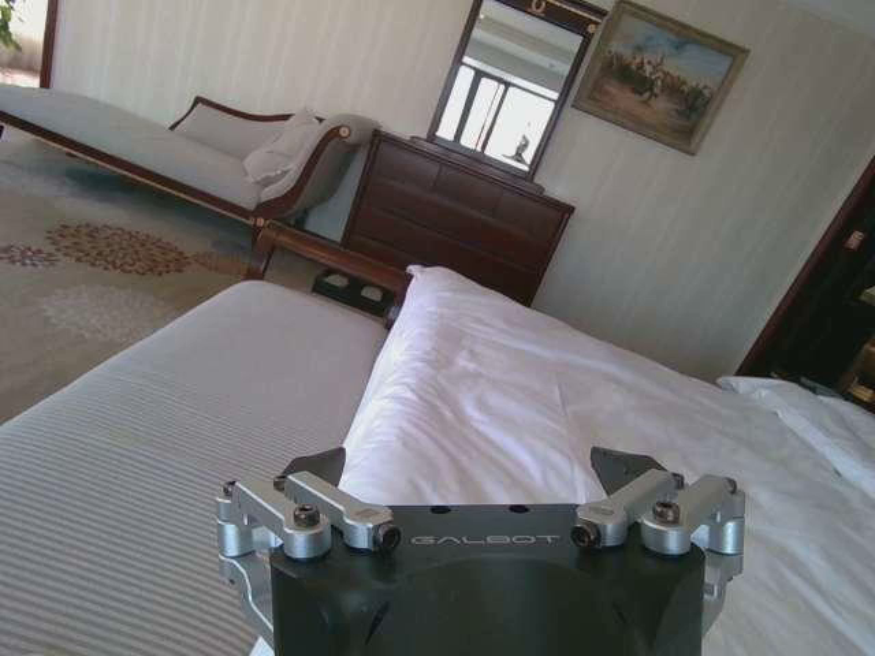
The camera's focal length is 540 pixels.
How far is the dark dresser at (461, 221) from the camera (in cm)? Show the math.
Actual size ≈ 113.6 cm
Opposite edges: (360, 187), (553, 252)
Size in the image = √((553 - 360)² + (252 - 187)²) = 204 px
Distance from the camera = focal length × actual size / size in the image = 540 × 113.6 / 204 = 300.7 cm
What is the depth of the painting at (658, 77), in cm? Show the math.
Actual size ≈ 79.5 cm
Opposite edges: (595, 51), (720, 102)
Size in the image = √((720 - 595)² + (102 - 51)²) = 135 px
Distance from the camera = focal length × actual size / size in the image = 540 × 79.5 / 135 = 318.0 cm
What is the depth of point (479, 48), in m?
3.10
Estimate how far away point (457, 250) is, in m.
3.06
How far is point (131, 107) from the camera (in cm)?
340.3
